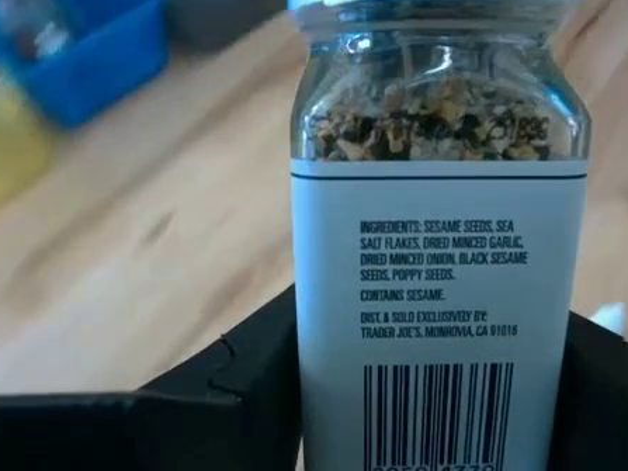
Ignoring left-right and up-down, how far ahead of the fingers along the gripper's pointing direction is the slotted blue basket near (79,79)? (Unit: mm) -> 226 mm
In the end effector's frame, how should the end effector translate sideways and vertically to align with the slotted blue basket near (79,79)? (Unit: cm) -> Left 20.7 cm; up 4.2 cm
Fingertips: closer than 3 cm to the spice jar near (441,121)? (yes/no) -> No
